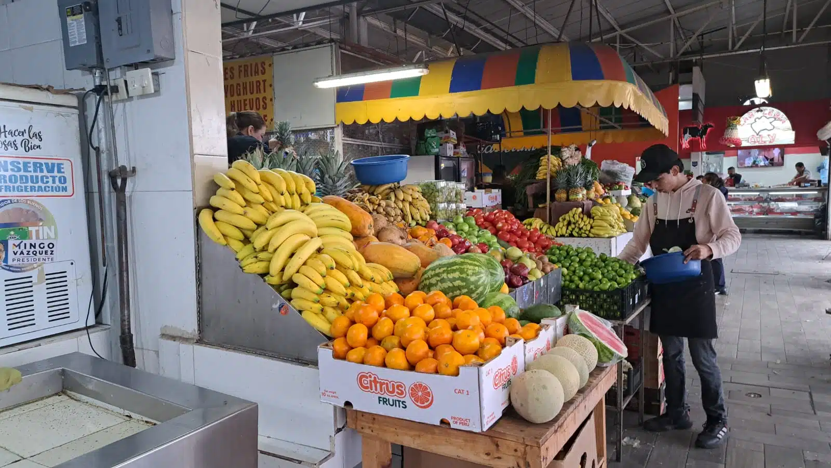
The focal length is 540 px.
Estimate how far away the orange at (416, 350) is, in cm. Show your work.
Edges: (406, 357), (428, 345)
True span ≈ 9.0 cm
Span in the image = √((428 − 406)² + (357 − 345)²) = 25 px
Distance = focal length × true span ÷ span in the image = 540 × 9.0 ÷ 25 = 194.4 cm
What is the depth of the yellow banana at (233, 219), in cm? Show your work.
Edges: (215, 212), (256, 227)
True span ≈ 20.9 cm
Span in the image = √((256 − 215)² + (227 − 212)²) = 44 px
Distance = focal length × true span ÷ span in the image = 540 × 20.9 ÷ 44 = 256.5 cm
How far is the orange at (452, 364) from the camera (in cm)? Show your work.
Edges: (438, 363), (464, 363)
True span ≈ 8.9 cm
Span in the image = 464 − 438 = 26 px
Distance = focal length × true span ÷ span in the image = 540 × 8.9 ÷ 26 = 184.8 cm
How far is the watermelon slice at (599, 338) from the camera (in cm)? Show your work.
Edges: (574, 309), (621, 360)
True span ≈ 31.9 cm
Span in the image = √((621 − 574)² + (360 − 309)²) = 69 px
Distance = focal length × true span ÷ span in the image = 540 × 31.9 ÷ 69 = 249.7 cm
